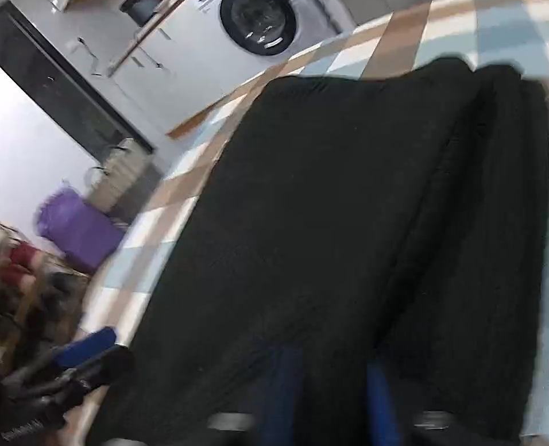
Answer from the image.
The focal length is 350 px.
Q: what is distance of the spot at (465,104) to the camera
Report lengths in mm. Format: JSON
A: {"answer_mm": 145}
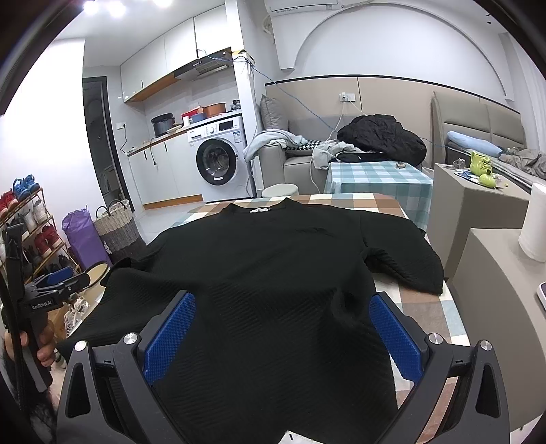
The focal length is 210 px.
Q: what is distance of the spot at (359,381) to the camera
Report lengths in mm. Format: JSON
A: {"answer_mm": 150}
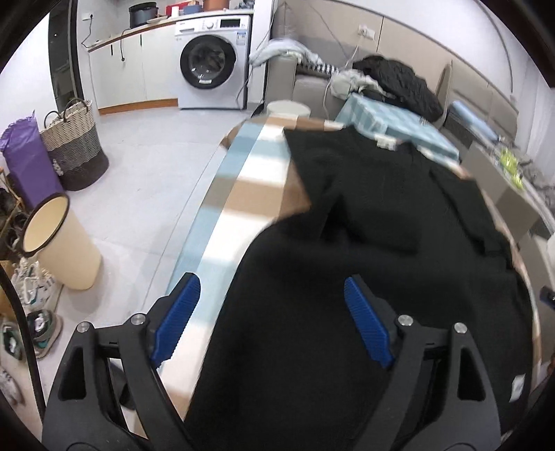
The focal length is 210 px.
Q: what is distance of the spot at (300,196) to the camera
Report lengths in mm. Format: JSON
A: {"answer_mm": 291}
